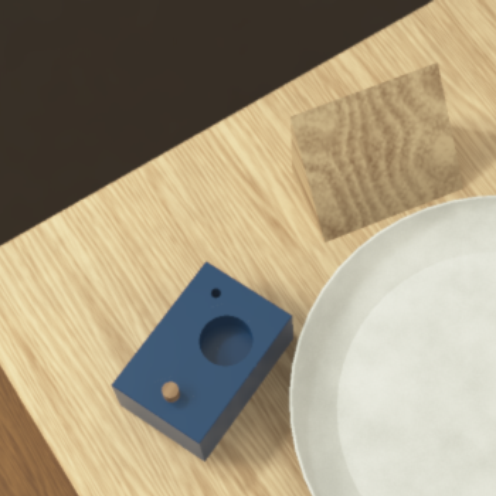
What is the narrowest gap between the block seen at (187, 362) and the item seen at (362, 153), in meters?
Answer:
0.059 m
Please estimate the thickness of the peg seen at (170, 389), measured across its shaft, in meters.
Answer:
0.009 m
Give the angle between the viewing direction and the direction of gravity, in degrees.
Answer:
24°
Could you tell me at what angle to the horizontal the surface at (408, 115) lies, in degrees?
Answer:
54°
